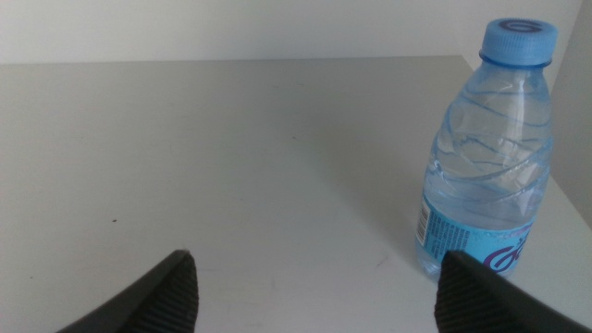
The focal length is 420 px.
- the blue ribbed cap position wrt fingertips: Right: 94 millimetres, up: 58 millimetres, forward: 98 millimetres
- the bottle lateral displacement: Right: 92 millimetres
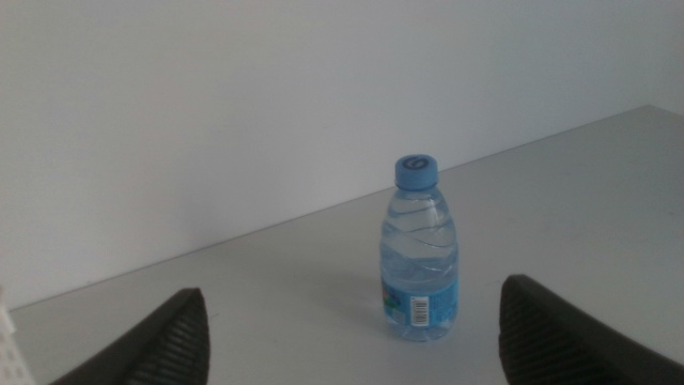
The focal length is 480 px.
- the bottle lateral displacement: Right: 56 millimetres
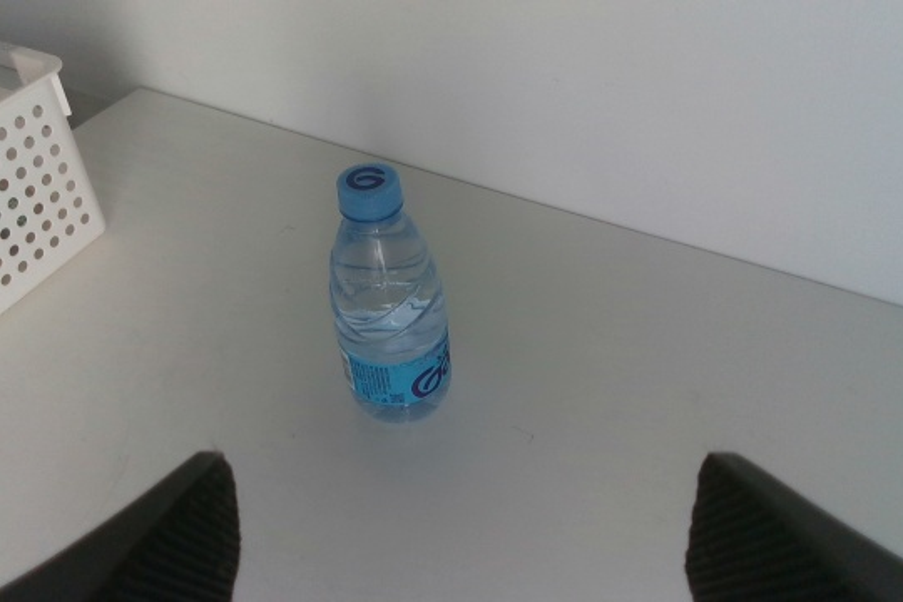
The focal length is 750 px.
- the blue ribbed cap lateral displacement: Left: 36 millimetres
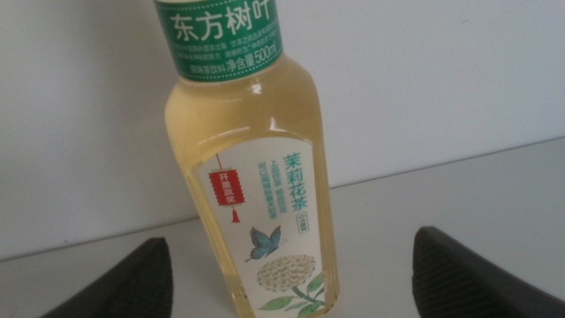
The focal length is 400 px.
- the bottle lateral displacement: Left: 18 millimetres
